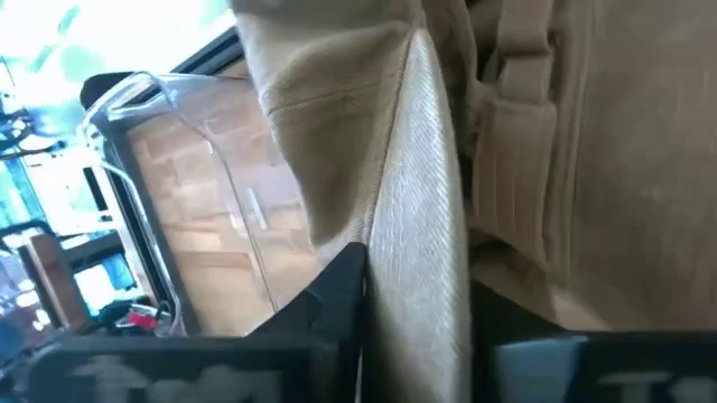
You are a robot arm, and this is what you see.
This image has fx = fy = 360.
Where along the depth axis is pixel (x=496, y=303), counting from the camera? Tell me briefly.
It's roughly 69 mm from the lens.

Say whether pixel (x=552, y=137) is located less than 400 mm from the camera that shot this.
yes

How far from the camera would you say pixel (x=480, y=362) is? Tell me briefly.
61 mm from the camera.

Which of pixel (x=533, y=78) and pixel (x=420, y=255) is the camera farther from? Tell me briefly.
It's pixel (x=533, y=78).

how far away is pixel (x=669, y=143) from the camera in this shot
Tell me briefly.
It's roughly 167 mm from the lens.

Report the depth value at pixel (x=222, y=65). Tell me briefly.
That's 339 mm.

